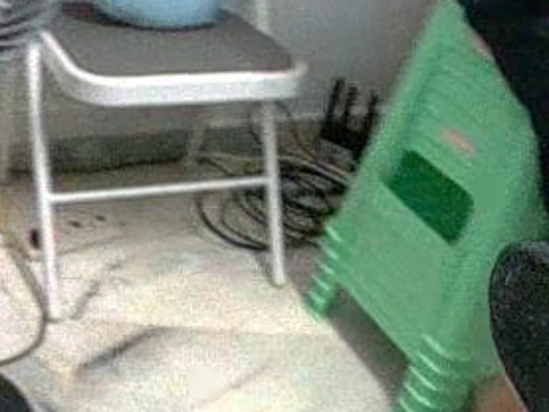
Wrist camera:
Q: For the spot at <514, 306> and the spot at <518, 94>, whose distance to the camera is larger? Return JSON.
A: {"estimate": "spot at <518, 94>"}
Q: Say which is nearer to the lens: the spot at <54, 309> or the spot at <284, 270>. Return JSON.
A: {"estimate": "spot at <54, 309>"}
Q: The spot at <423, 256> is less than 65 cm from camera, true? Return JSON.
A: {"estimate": false}
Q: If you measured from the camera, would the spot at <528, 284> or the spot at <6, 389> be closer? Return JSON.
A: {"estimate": "spot at <528, 284>"}
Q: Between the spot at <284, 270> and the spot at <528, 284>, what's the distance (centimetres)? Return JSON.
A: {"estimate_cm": 129.6}
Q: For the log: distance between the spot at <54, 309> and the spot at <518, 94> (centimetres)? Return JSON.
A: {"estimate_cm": 71.3}
